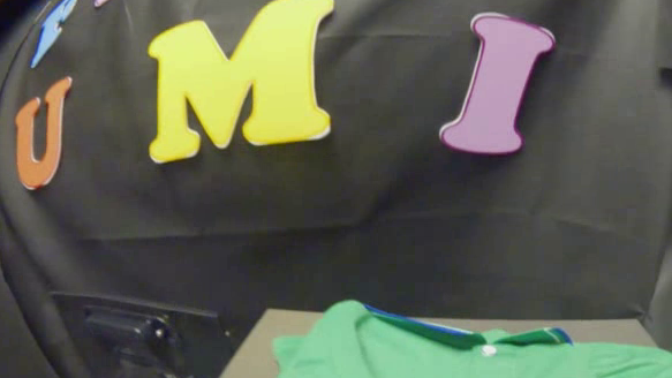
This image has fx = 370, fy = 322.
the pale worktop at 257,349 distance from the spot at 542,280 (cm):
50.9
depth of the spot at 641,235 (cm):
47.1
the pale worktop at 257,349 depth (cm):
27.7
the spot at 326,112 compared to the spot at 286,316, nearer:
spot at 286,316
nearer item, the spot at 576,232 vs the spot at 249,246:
spot at 576,232
